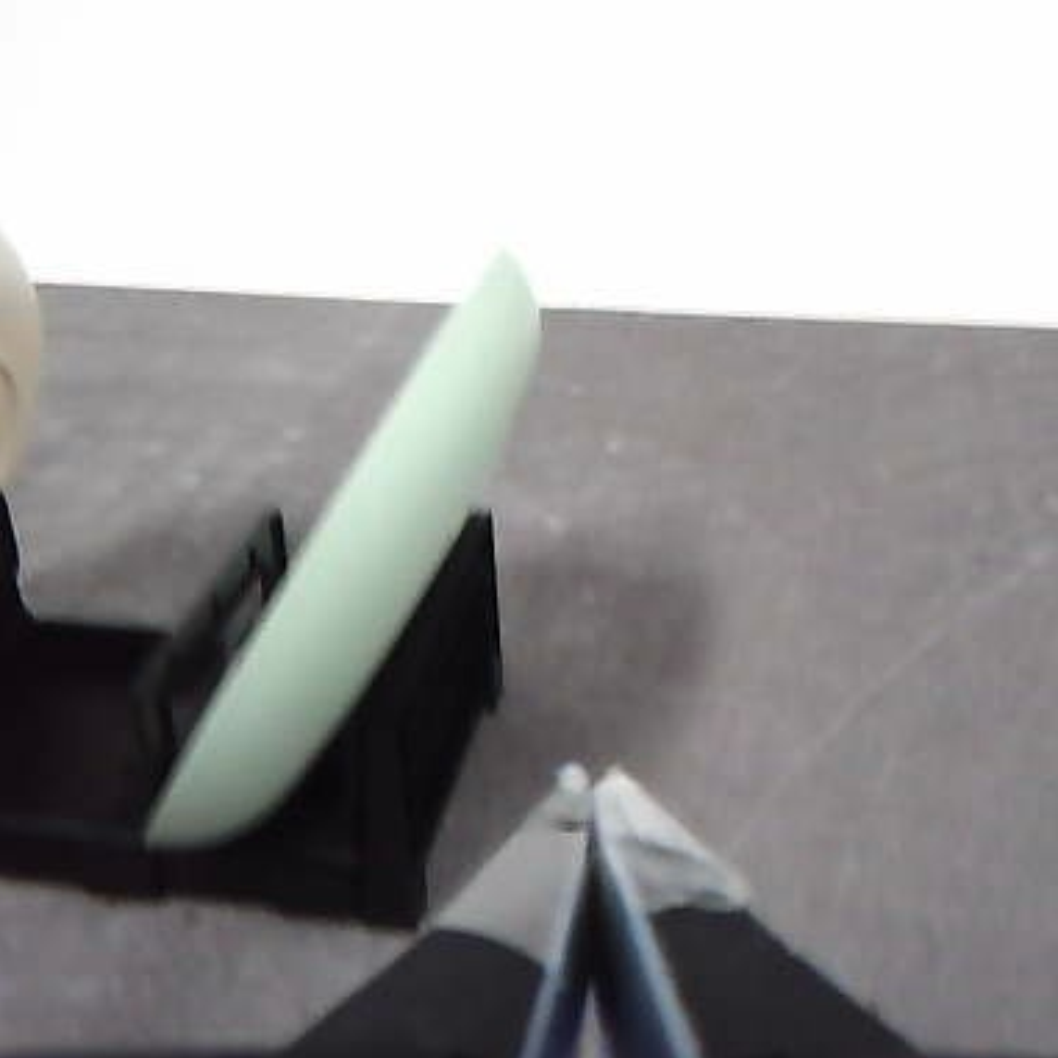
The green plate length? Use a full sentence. The physical length of the green plate comes to roughly 0.166 m.
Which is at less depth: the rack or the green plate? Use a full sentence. Between the rack and the green plate, the one that comes first in depth is the green plate.
